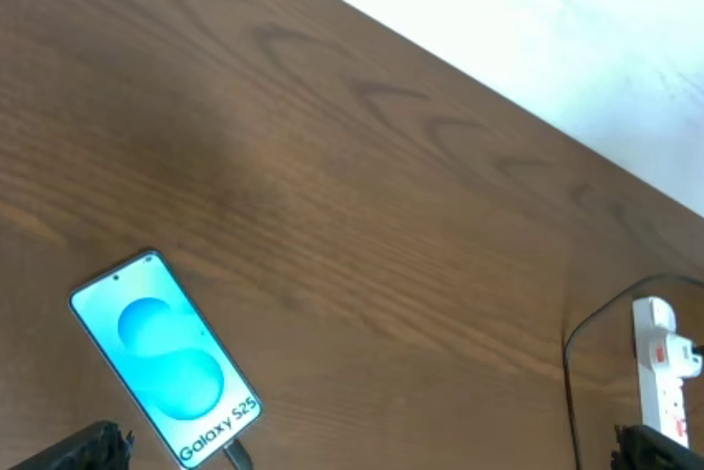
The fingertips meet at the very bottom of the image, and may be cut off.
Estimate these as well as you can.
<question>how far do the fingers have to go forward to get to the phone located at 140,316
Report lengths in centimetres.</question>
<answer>approx. 24.9 cm</answer>
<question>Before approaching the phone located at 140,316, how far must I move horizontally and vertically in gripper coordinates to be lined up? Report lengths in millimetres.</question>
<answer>158 mm to the left and 125 mm down</answer>
